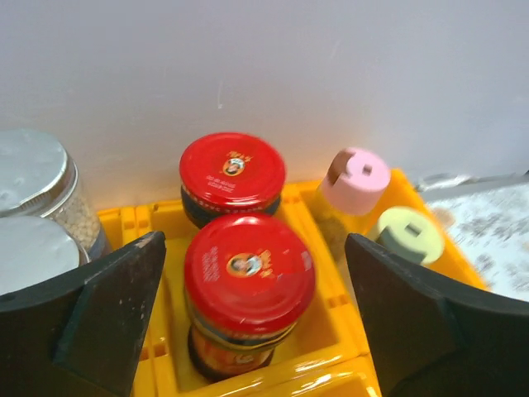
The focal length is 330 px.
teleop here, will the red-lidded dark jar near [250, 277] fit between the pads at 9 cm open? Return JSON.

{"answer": true}

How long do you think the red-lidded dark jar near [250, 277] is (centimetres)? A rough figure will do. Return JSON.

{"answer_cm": 9}

